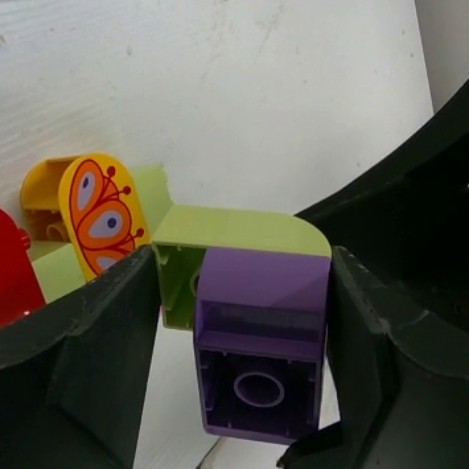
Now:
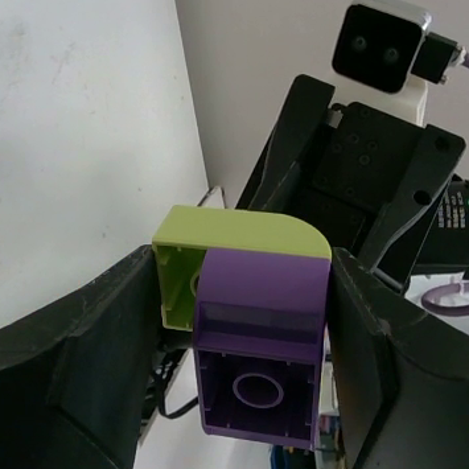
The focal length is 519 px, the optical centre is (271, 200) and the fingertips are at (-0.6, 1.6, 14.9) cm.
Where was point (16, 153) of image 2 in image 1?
[219, 134]
